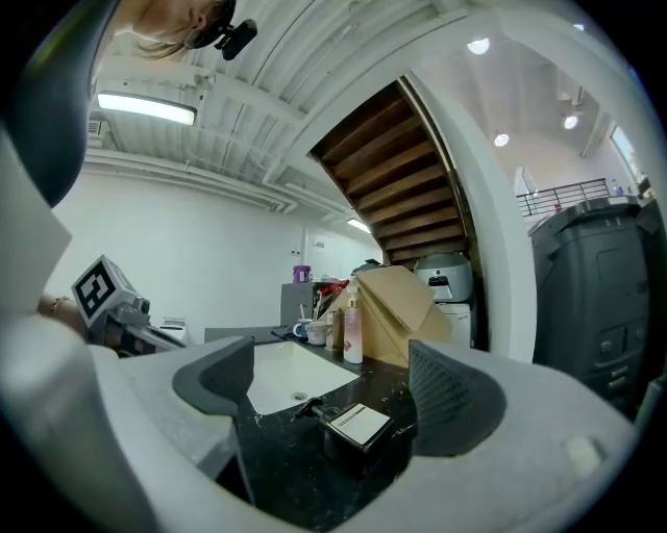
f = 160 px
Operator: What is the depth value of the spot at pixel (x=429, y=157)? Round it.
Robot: The depth is 1.3 m.
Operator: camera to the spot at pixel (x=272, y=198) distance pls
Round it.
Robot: Roughly 2.4 m from the viewpoint.
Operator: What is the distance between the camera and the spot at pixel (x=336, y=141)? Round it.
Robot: Roughly 1.5 m.
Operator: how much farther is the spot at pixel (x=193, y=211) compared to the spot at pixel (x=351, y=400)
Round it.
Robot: About 1.6 m.
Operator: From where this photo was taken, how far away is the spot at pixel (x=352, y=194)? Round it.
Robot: Depth: 2.0 m.
